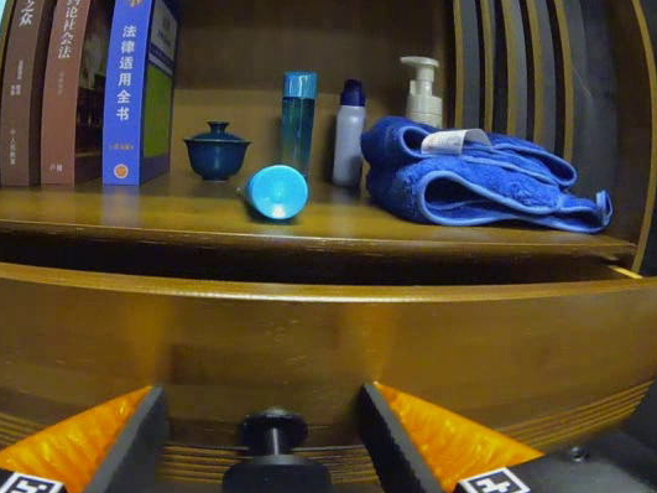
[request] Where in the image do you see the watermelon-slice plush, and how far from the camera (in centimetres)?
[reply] This photo doesn't show any watermelon-slice plush.
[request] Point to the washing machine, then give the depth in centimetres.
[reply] There isn't a washing machine in this view.
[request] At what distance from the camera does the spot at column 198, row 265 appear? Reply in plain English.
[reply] The spot at column 198, row 265 appears at a camera distance of 19.5 cm.
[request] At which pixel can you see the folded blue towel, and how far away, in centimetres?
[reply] column 475, row 177, 25.6 cm
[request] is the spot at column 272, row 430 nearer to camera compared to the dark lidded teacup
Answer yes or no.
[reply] Yes.
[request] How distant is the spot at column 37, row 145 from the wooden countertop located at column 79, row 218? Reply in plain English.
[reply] Measured point to point, the wooden countertop located at column 79, row 218 and the spot at column 37, row 145 are 19.9 cm apart.
